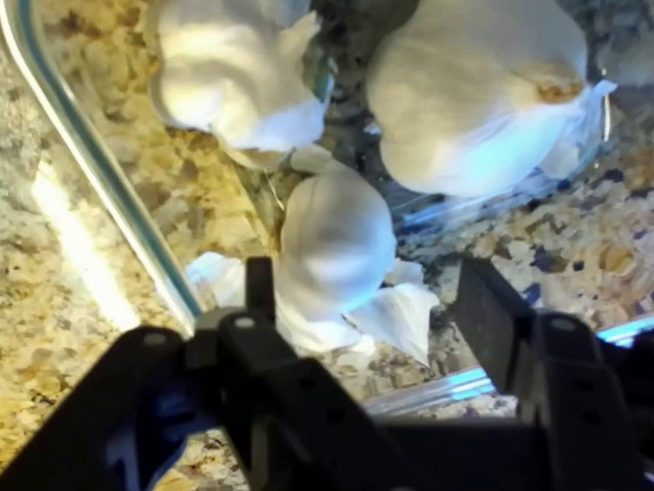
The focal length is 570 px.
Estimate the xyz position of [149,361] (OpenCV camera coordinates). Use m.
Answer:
(-0.034, 0.022, 0.106)

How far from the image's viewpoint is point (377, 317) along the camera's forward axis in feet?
0.775

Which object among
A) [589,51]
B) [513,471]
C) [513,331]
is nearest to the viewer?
[513,471]

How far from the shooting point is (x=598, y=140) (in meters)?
0.211

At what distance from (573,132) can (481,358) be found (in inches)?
3.76

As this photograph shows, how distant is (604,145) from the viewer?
0.212 m

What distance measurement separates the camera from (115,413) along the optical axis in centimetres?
9.1

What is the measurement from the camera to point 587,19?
18.9 cm

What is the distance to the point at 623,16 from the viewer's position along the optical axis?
0.623 feet

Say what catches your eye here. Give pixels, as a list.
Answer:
- clear glass bowl [105,166]

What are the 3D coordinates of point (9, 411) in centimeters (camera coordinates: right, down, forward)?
(-14.7, 7.7, 25.2)

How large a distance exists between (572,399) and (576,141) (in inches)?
5.32

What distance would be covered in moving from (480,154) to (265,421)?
0.093 m

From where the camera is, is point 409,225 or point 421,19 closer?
point 421,19

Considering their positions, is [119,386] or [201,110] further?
[201,110]

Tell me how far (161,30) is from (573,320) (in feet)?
0.390

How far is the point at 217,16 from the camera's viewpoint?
0.135 metres

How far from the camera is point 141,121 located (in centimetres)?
18.9
